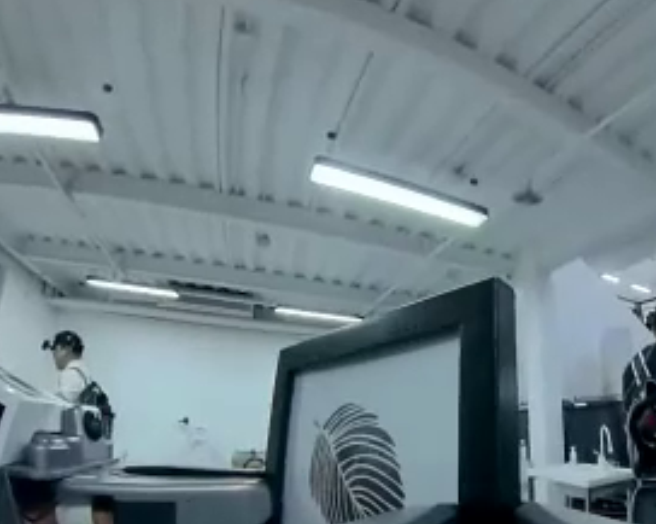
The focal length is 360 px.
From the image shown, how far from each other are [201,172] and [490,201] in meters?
2.283

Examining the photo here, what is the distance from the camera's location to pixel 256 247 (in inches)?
170.42

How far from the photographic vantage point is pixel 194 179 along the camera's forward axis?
3.176 meters

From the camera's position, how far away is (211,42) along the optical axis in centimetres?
194.0

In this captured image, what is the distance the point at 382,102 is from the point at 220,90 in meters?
0.944

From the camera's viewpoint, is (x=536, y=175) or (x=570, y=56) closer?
(x=570, y=56)

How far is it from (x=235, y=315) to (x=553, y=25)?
5.377 meters

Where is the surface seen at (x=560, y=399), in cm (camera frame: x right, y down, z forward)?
(202.3, 122.7, 263.8)

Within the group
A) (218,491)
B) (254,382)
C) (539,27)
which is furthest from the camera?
(254,382)

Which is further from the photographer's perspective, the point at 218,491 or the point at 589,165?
the point at 589,165

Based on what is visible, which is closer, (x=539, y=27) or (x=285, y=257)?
(x=539, y=27)

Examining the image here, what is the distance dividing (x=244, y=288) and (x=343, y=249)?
1.546m

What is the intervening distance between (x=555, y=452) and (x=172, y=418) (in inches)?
210.35

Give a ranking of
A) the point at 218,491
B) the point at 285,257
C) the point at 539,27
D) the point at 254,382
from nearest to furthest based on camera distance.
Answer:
the point at 218,491 < the point at 539,27 < the point at 285,257 < the point at 254,382

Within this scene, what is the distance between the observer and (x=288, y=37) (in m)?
1.857

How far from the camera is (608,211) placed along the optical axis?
2.364 m

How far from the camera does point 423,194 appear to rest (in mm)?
2306

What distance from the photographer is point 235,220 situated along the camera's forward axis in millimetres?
3270

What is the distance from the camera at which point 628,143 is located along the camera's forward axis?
179.6 centimetres

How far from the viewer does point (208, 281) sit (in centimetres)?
486.8

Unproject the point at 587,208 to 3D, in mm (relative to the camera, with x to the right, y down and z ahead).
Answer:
(2056, -538, 2505)

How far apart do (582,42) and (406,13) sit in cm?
84.4

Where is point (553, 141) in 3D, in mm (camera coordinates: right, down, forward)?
(1351, -846, 2019)
